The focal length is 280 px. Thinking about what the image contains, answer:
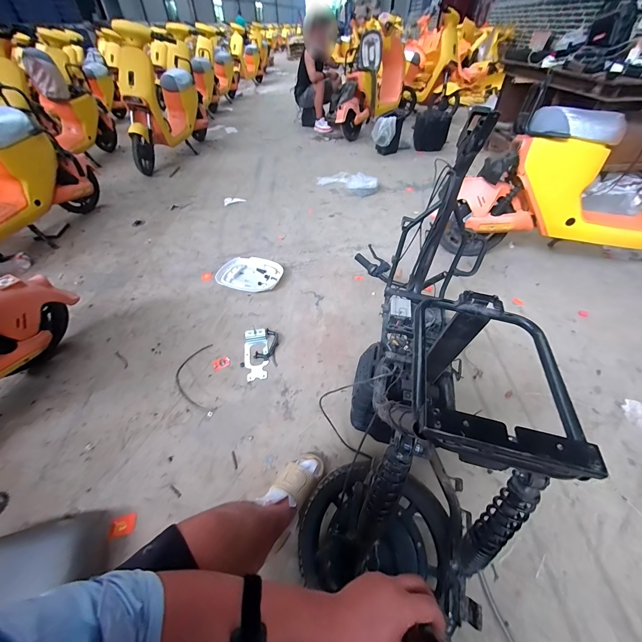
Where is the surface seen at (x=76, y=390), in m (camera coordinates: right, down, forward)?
(-0.967, 0.274, 1.121)

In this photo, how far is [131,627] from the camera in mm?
256

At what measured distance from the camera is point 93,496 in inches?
33.91

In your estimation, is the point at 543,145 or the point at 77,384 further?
the point at 543,145

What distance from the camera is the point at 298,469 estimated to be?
2.825ft

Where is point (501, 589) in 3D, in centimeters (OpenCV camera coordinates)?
(45.3, 67.4, 71.0)

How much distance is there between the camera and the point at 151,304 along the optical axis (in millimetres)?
1461

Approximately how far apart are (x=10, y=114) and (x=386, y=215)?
231.2cm

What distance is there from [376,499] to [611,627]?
72.1 cm

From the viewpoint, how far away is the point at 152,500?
85.8cm

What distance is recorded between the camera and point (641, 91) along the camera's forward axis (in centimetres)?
153.1

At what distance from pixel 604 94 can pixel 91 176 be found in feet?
11.124

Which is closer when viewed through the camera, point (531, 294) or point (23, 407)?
point (23, 407)

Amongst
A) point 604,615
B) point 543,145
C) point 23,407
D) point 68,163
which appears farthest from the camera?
point 68,163

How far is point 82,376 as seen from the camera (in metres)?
1.156

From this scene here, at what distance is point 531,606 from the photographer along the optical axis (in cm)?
68.6

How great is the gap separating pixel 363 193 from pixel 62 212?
2.257m

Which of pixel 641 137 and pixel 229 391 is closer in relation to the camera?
pixel 229 391

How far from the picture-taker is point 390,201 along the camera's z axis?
2.221m

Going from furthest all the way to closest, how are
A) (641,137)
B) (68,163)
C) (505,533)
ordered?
(68,163) > (641,137) > (505,533)

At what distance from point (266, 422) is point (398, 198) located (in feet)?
6.559

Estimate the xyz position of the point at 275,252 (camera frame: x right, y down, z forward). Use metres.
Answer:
(-0.289, -0.432, 1.789)

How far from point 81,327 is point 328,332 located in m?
1.178
